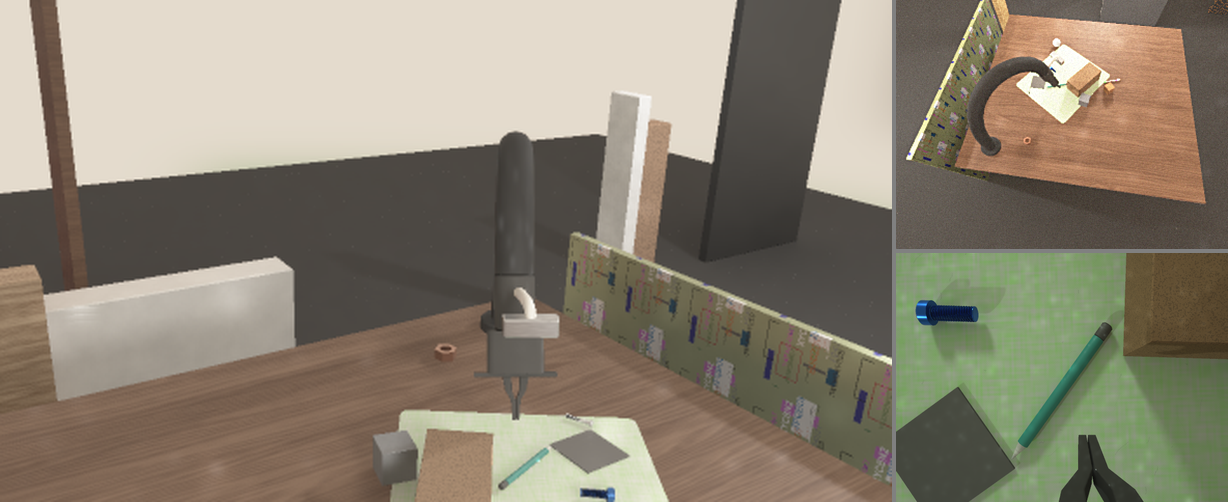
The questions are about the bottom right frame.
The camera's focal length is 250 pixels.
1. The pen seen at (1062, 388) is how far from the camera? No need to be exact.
Roughly 19 cm
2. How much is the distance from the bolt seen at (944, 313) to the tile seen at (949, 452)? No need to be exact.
Roughly 11 cm
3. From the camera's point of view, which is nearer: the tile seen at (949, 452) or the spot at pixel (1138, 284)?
The spot at pixel (1138, 284)
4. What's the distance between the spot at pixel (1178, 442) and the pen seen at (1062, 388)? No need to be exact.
Roughly 10 cm
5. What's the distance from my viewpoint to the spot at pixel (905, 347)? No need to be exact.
Roughly 20 cm
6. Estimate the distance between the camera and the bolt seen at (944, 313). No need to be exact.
Roughly 19 cm
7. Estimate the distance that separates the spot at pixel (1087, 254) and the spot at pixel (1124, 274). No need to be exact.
Roughly 3 cm
